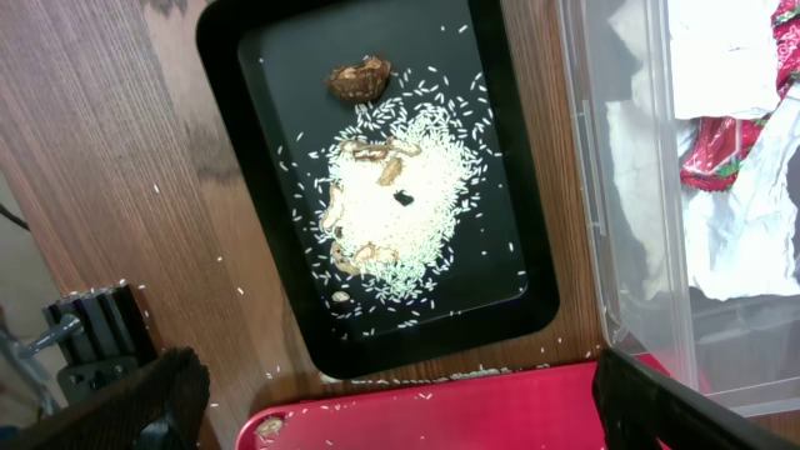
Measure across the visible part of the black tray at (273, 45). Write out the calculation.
Real span ≈ 19.4 cm
Opposite edges: (252, 195), (526, 138)
Apparent span = √((526 - 252)² + (195 - 138)²) = 280 px
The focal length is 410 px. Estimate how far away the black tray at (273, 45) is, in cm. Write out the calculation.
Depth = focal length × real span / apparent span = 410 × 19.4 / 280 = 28.4 cm
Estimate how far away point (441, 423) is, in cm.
35.8
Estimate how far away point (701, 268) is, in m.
0.312
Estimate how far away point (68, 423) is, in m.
0.060
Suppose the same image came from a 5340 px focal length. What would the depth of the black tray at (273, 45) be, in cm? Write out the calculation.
Depth = focal length × real span / apparent span = 5340 × 19.4 / 280 = 370.0 cm
